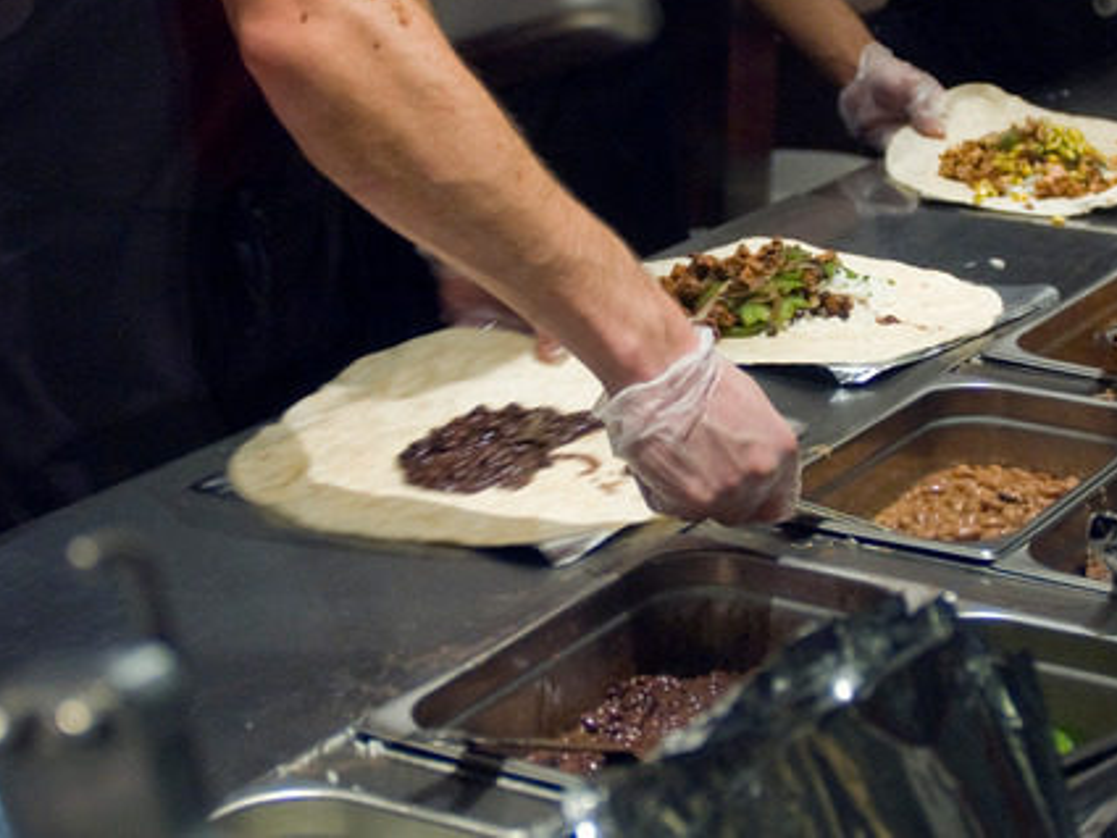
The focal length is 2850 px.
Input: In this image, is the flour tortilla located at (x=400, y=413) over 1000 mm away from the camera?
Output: Yes
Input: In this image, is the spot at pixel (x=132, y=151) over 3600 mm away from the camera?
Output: No
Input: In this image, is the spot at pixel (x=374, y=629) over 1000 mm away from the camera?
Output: Yes
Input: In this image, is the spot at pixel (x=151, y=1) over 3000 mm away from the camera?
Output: No
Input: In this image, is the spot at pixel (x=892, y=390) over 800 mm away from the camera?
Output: Yes
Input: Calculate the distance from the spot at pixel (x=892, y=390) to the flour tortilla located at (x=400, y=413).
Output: I get 35 cm.
